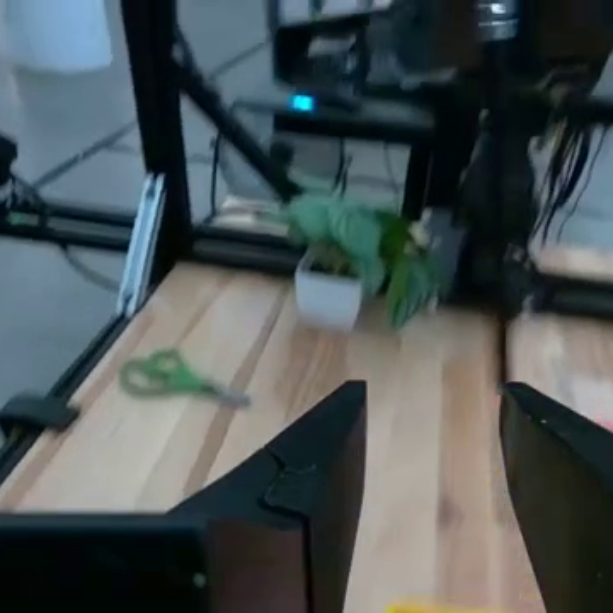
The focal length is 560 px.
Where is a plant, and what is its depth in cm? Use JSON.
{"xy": [361, 240], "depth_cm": 50.0}
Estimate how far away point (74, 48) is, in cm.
400.2
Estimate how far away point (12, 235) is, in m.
0.678
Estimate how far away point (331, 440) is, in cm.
7.8
